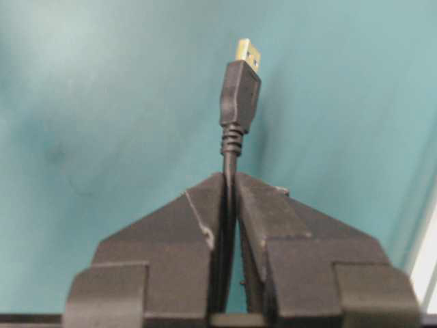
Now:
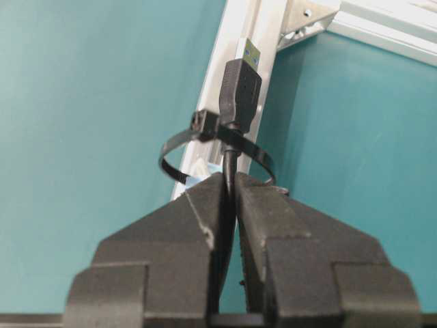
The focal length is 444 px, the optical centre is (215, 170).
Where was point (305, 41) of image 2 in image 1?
out of view
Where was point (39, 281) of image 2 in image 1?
out of view
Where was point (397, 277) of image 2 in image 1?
on the gripper
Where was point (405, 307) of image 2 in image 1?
on the gripper
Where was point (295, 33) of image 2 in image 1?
out of view
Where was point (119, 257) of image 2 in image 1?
on the gripper
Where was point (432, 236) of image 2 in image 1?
out of view
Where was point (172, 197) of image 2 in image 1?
hidden
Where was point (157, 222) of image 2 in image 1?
on the gripper
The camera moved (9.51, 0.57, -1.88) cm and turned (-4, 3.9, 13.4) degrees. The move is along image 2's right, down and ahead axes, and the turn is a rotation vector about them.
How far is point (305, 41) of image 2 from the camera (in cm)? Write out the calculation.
In image 1: out of view, so can't triangulate
Estimated depth ~ 25.6 cm
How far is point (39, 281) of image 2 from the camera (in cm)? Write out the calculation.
In image 1: out of view, so can't triangulate
Estimated depth ~ 19.5 cm
